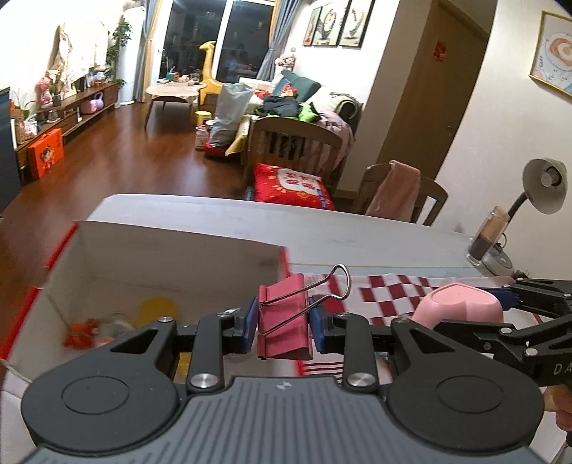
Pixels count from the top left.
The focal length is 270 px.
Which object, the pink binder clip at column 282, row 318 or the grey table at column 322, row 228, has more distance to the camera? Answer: The grey table.
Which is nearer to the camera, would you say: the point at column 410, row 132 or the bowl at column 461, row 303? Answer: The bowl at column 461, row 303.
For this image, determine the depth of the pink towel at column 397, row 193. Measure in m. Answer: 1.056m.
